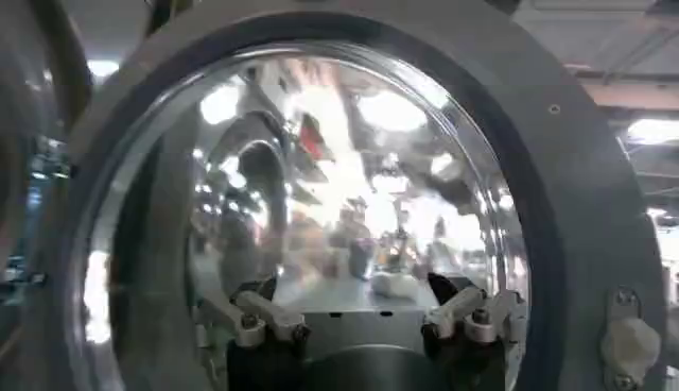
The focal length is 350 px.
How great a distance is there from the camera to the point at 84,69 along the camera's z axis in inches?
15.22

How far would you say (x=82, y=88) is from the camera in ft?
1.271

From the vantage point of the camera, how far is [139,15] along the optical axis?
45.7 centimetres

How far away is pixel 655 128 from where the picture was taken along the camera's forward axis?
4675 millimetres

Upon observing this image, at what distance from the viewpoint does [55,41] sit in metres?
0.359

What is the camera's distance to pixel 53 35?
35.6 cm

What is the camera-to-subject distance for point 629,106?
15.540 ft

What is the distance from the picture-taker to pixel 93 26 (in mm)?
393

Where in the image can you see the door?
[340,190]
